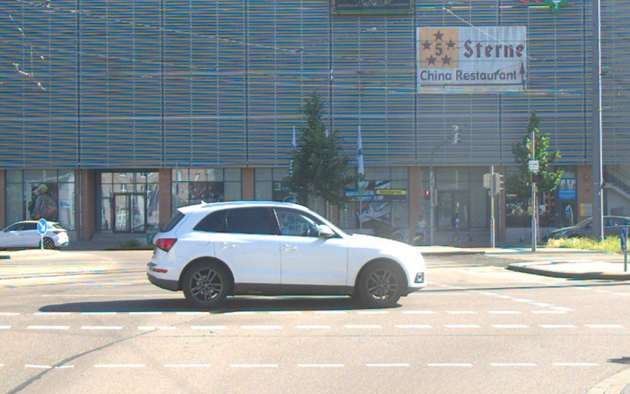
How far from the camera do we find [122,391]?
27.5ft

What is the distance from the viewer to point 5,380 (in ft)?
29.1

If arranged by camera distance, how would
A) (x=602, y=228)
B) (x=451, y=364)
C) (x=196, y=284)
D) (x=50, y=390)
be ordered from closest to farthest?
(x=50, y=390) < (x=451, y=364) < (x=196, y=284) < (x=602, y=228)

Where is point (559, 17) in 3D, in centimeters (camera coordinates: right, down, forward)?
(1551, -1082, 6266)

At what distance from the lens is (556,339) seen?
39.7 ft

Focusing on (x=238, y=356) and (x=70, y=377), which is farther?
(x=238, y=356)

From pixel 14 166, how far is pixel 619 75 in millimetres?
38929

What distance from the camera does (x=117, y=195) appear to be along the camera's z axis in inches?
2571

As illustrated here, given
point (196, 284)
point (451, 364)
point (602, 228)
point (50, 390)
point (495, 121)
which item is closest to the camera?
point (50, 390)

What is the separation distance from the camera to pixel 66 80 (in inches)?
2467

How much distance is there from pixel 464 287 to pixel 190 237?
6.64 meters

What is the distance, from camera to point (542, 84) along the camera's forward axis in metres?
62.8

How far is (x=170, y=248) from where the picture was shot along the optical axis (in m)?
15.3

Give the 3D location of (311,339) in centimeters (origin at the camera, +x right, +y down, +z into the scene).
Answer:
(-4, 164, 1186)

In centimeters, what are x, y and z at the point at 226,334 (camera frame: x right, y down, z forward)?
(-110, 164, 1230)

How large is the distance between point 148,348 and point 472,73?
53649 millimetres

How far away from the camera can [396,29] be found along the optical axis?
62724 millimetres

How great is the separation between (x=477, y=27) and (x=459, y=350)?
53493 millimetres

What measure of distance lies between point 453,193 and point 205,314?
51963 millimetres

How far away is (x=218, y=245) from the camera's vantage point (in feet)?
50.4

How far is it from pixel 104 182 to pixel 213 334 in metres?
54.5

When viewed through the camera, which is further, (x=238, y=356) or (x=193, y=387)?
(x=238, y=356)

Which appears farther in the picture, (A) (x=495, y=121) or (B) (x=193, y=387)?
(A) (x=495, y=121)
